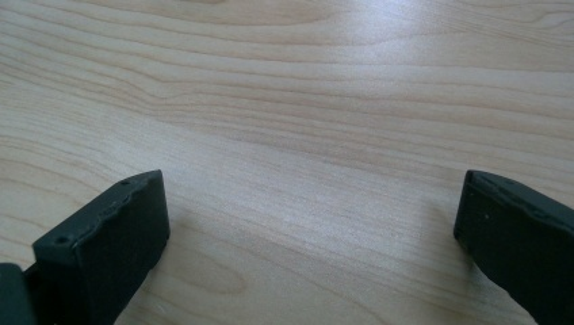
Query: What is the depth value of point (x=345, y=110), in millimeters?
Result: 118 mm
Query: Can you tell how far point (x=30, y=182) is from the camera, in millimeters?
Result: 105 mm
Query: Please report the distance between the lens and point (x=42, y=39). Report lengths in millimeters.
Result: 137 mm
Query: Is point (x=444, y=184) less than 200 mm out from the lens? Return a boolean.
Result: true
